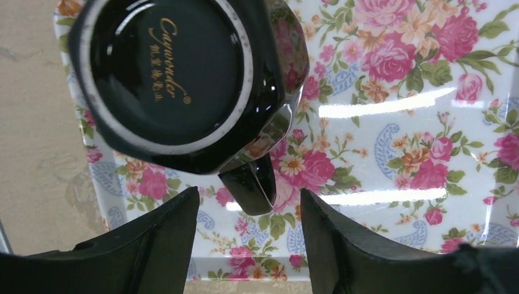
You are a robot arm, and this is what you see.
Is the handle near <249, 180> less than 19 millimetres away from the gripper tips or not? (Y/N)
N.
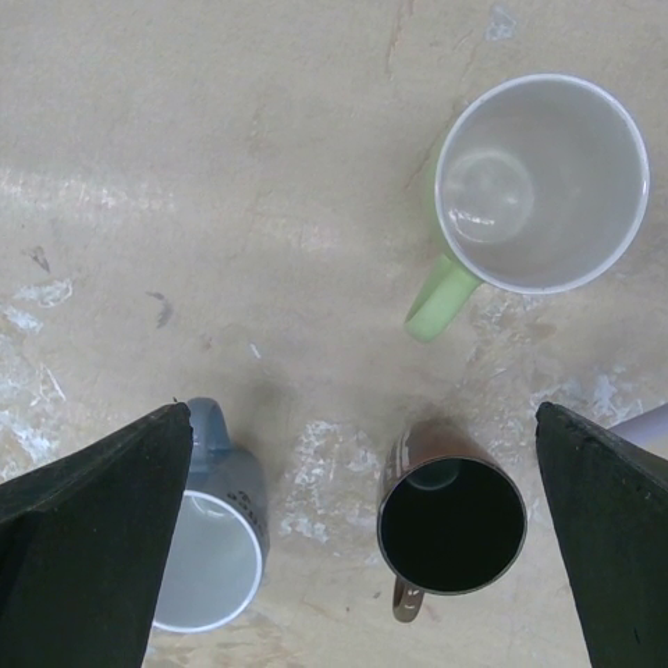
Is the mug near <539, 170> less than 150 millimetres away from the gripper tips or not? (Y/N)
N.
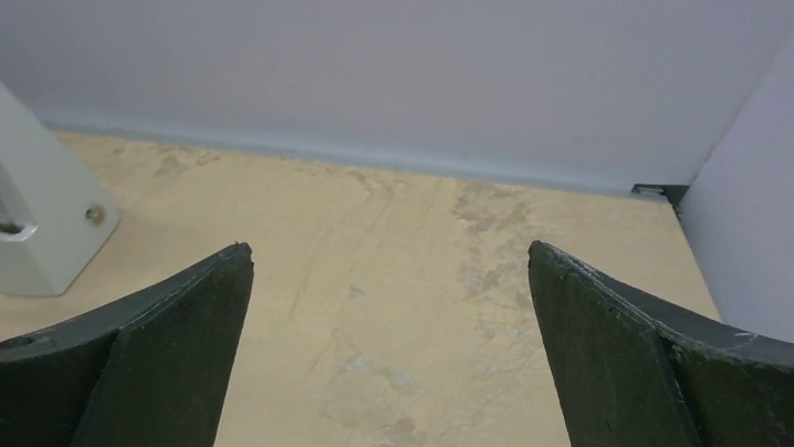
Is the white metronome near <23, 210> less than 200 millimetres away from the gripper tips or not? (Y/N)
N.
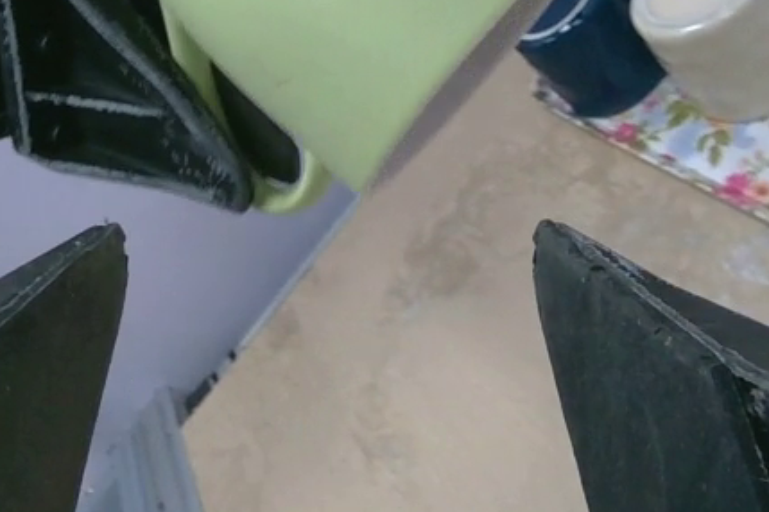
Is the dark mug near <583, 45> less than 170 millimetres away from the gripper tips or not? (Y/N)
N.
